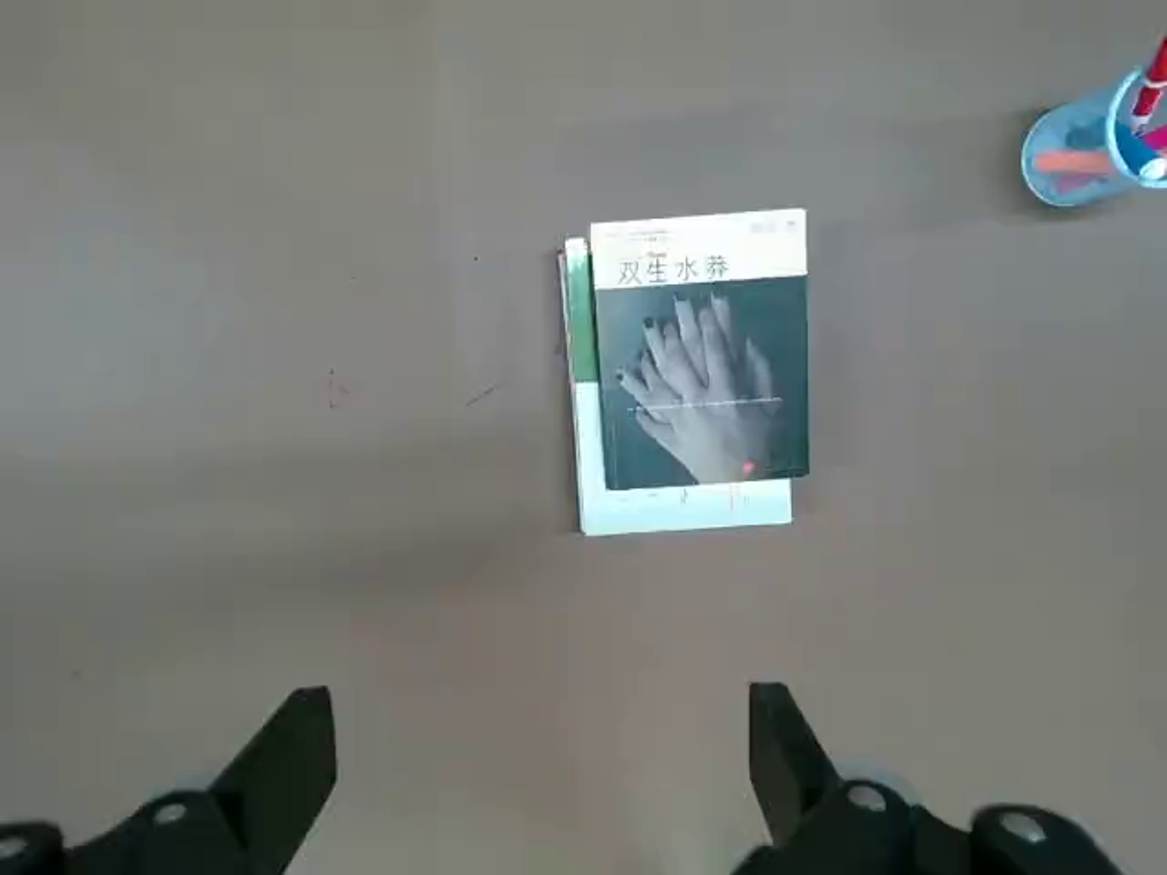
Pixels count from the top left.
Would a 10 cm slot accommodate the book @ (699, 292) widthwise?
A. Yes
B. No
B

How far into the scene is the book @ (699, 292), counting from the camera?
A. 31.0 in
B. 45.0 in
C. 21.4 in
C

